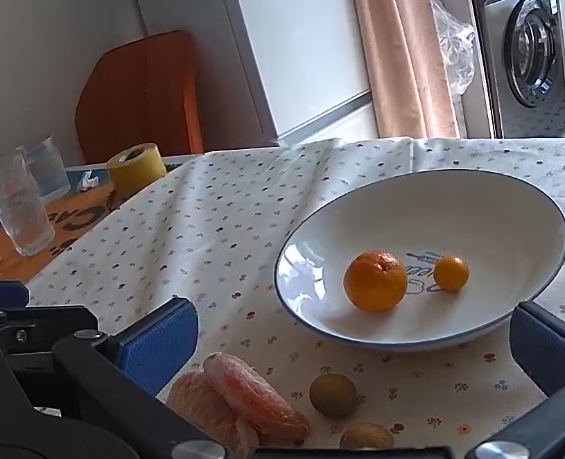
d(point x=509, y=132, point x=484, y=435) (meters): 1.712
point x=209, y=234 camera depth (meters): 0.533
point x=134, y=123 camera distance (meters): 1.324
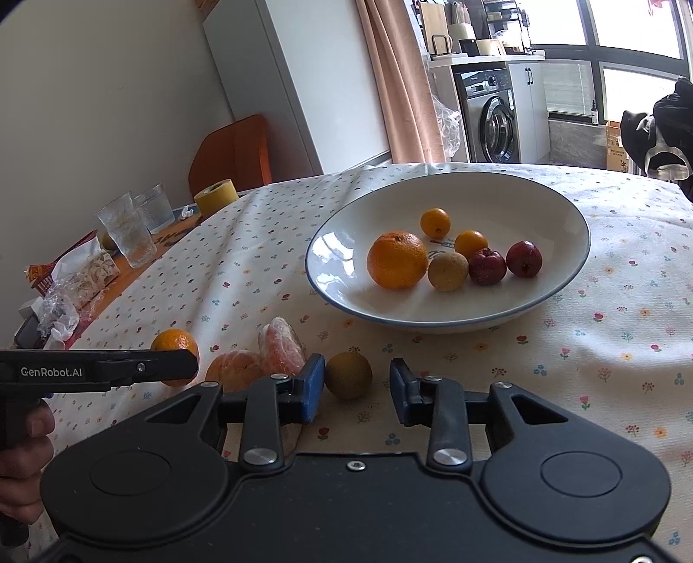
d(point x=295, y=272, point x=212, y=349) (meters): 0.104
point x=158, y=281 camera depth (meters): 0.382
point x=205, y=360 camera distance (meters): 0.228
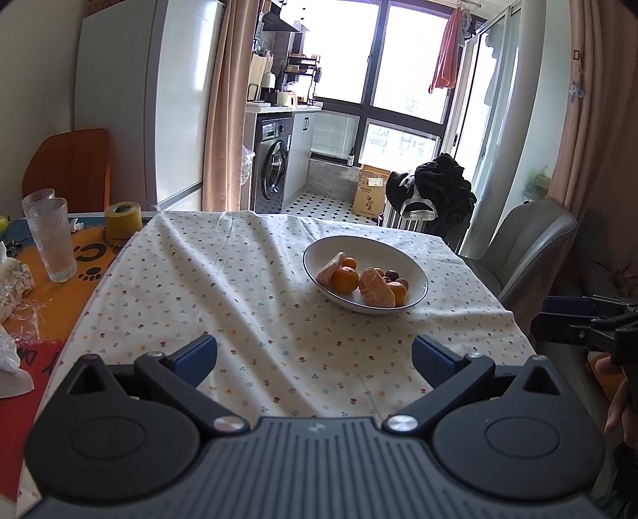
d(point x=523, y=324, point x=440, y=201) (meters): 0.734
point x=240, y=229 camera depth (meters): 0.596
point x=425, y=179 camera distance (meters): 1.296
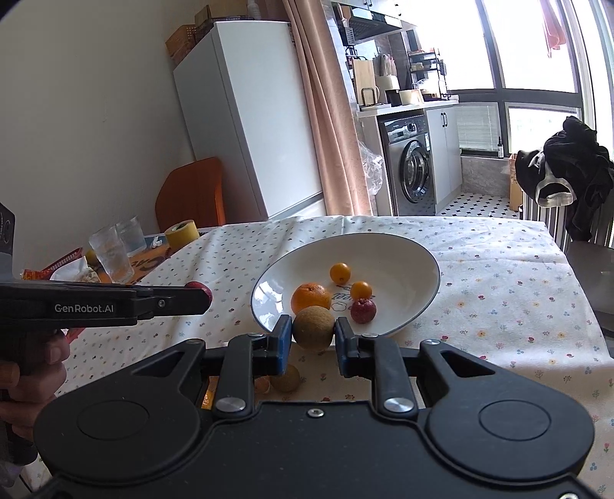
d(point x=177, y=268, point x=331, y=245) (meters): 0.321
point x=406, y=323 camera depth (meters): 0.221
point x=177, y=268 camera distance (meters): 0.517
